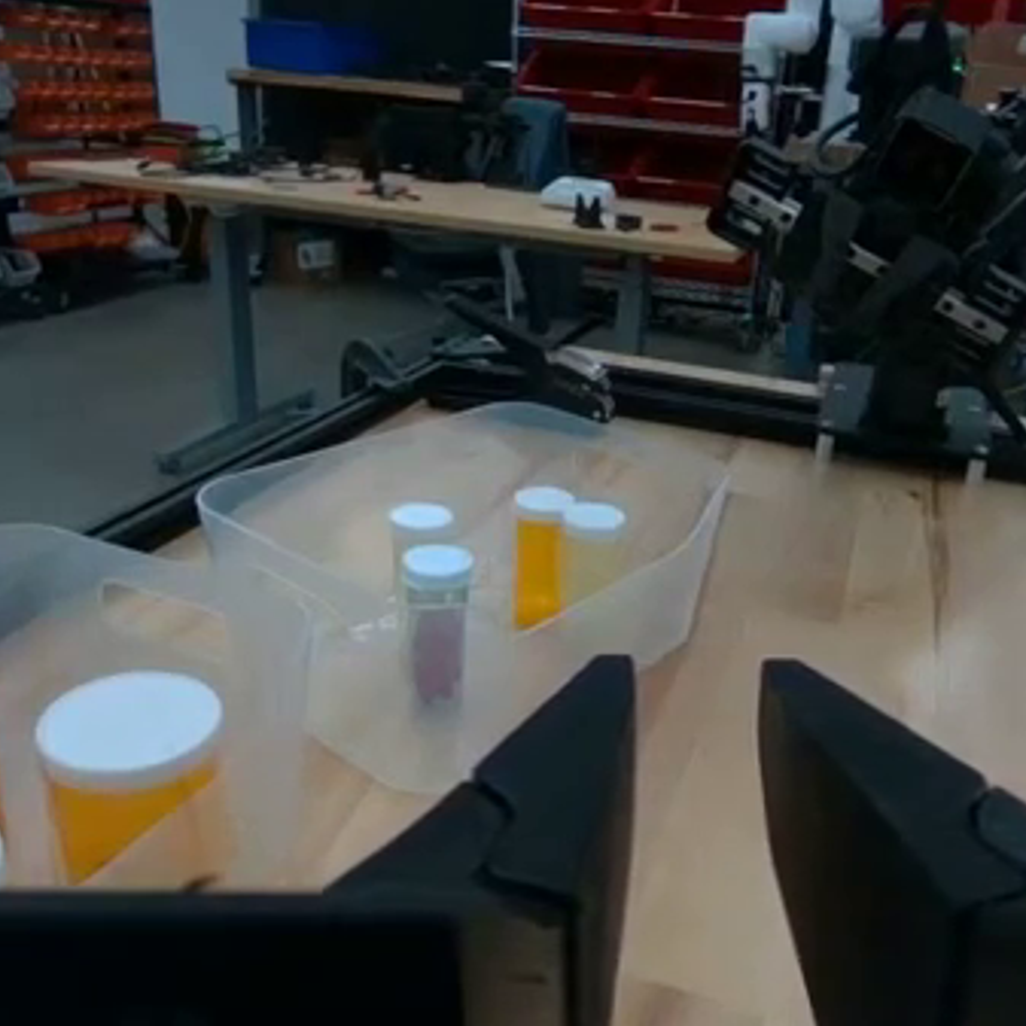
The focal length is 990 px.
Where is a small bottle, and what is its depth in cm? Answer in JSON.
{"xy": [436, 561], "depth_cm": 36.8}
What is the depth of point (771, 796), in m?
0.097
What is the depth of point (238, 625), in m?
0.325
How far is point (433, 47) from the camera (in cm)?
378.8
